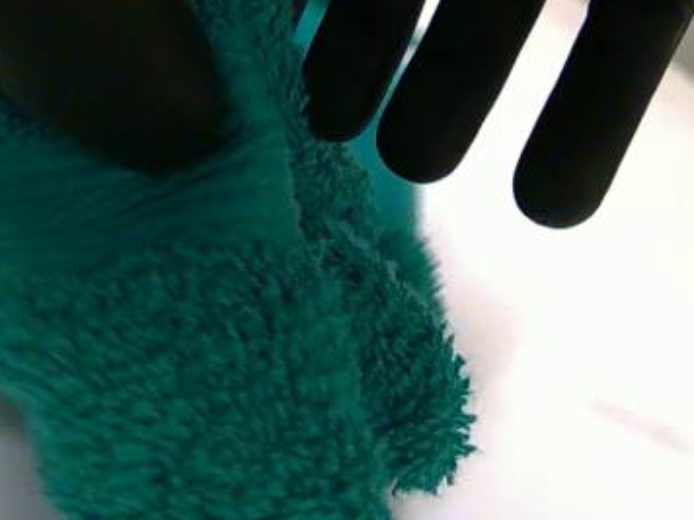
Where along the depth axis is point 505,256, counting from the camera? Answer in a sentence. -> Relative to the camera, point 505,256 sits at a depth of 256 mm.
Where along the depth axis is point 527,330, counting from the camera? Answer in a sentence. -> Relative to the camera, point 527,330 sits at a depth of 230 mm.
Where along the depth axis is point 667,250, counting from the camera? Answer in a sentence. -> Relative to the camera, point 667,250 sits at a depth of 324 mm.
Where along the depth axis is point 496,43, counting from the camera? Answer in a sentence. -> Relative to the camera, point 496,43 sits at a depth of 133 mm.
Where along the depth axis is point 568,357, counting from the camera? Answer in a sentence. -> Relative to the camera, point 568,357 sits at a depth of 230 mm.
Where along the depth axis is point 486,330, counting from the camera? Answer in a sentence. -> Relative to the camera, point 486,330 sits at a depth of 220 mm.
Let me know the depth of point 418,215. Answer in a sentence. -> Measured from the camera, point 418,215 is 244 mm away.
